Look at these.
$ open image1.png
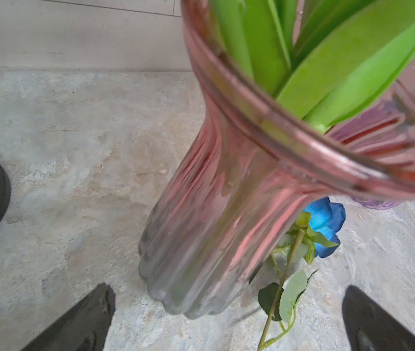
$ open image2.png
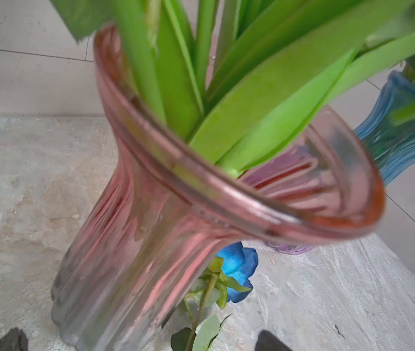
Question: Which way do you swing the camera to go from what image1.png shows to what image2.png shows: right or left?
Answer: right

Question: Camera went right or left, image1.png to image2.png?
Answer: right

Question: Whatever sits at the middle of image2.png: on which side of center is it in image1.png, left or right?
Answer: right

